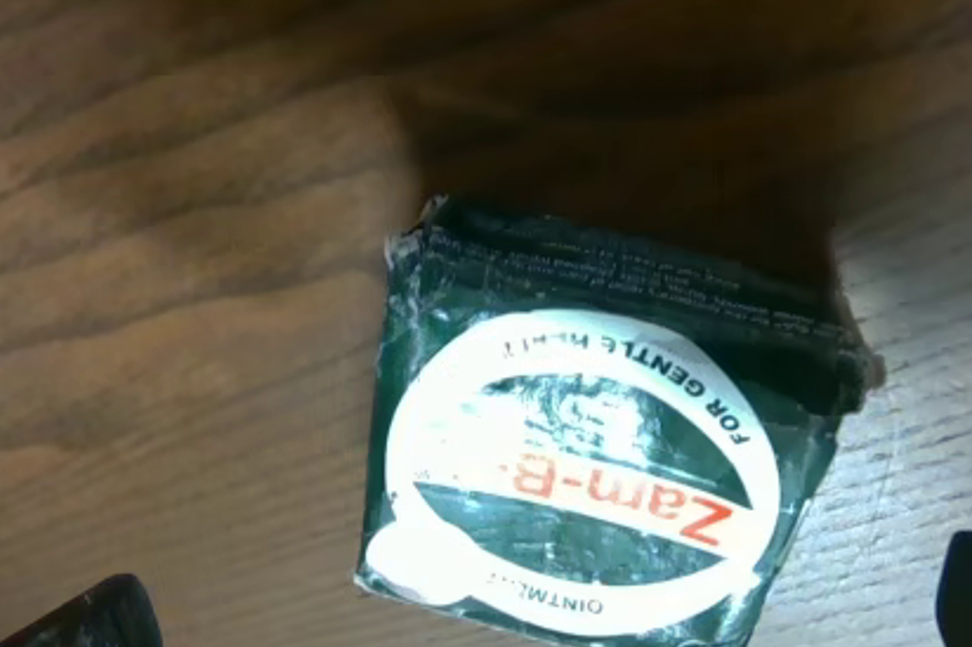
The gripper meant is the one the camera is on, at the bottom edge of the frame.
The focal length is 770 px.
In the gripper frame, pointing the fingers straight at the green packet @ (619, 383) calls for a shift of 0.5 in to the right and 1.0 in up.
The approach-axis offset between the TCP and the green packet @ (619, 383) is 0.7 in.
